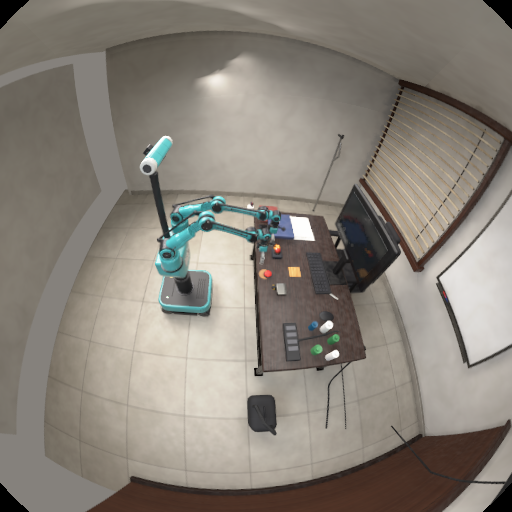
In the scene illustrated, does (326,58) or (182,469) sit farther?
(326,58)

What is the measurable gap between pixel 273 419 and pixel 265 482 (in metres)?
0.827

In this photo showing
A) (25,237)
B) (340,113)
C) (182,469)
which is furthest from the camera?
(340,113)

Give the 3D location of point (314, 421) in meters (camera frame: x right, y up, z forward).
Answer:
(0.582, -1.647, 1.529)

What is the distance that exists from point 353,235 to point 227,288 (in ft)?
5.021

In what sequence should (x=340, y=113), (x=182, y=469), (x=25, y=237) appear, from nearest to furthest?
(x=182, y=469) < (x=25, y=237) < (x=340, y=113)

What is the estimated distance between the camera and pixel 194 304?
1955 millimetres

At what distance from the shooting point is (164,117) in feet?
7.544

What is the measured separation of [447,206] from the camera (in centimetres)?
150.5

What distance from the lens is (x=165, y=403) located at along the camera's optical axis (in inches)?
58.38

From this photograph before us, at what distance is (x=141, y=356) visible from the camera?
1727 millimetres

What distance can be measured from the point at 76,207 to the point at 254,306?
135.83 inches

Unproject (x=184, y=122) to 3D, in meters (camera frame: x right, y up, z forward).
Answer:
(-1.030, 1.923, 2.414)

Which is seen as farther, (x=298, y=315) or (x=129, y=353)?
(x=129, y=353)

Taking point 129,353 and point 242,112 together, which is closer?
point 129,353

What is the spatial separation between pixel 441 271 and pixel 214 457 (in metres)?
3.055

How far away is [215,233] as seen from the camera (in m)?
2.912

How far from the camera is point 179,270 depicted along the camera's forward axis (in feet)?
4.909

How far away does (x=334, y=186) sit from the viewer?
3.419m

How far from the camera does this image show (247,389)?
1705mm

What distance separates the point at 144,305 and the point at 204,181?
2215 mm

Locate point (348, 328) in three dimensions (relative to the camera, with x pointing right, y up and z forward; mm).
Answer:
(729, -571, 1444)

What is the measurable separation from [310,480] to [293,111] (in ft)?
14.426
